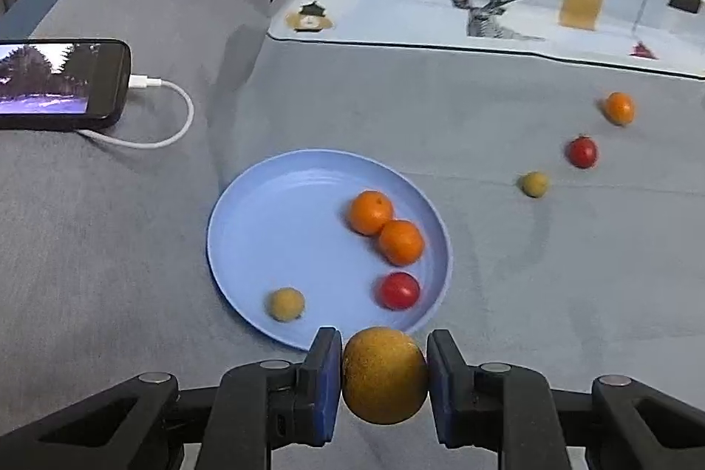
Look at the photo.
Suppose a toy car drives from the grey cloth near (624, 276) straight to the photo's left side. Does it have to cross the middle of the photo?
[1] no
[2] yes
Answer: [2]
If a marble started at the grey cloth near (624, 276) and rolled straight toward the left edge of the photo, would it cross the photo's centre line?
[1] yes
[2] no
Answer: [1]
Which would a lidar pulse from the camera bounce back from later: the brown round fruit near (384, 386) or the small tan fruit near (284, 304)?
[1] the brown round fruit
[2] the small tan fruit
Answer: [2]
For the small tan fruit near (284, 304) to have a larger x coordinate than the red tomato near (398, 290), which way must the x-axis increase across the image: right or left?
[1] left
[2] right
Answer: [1]
